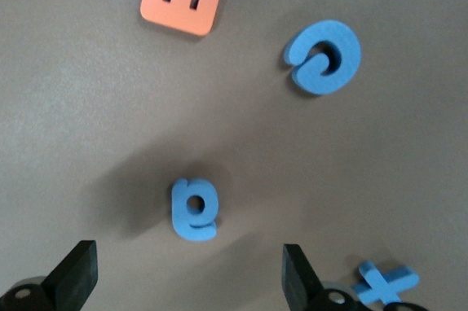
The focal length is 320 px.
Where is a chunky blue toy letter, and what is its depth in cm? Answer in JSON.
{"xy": [333, 33], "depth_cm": 13.9}
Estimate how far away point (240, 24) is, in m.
0.14
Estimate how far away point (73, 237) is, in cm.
17.5
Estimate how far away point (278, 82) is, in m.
0.15
